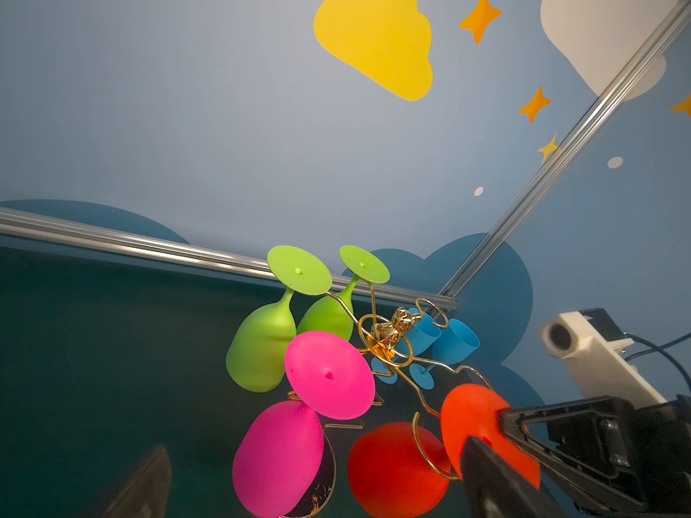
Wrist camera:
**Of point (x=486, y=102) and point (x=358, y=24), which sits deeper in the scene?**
point (x=486, y=102)

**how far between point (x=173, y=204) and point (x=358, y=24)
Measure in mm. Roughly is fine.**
438

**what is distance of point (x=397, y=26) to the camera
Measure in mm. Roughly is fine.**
539

